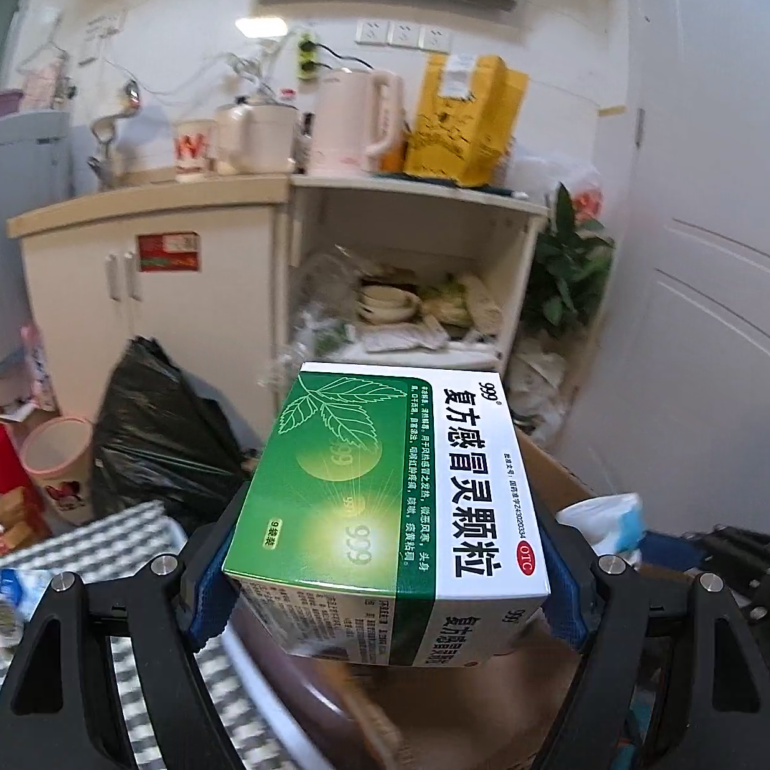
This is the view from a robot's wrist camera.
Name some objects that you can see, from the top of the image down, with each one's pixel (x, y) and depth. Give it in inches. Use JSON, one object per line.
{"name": "pink electric kettle", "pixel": [358, 117], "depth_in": 23.9}
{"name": "white paper cup", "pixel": [194, 140], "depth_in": 21.7}
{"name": "white cabinet", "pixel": [434, 232], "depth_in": 39.9}
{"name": "green potted plant", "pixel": [571, 267], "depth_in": 31.1}
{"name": "white cabinet", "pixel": [91, 291], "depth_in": 25.3}
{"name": "black garbage bag", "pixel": [155, 438], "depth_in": 26.5}
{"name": "cardboard box", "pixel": [387, 517], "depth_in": 3.5}

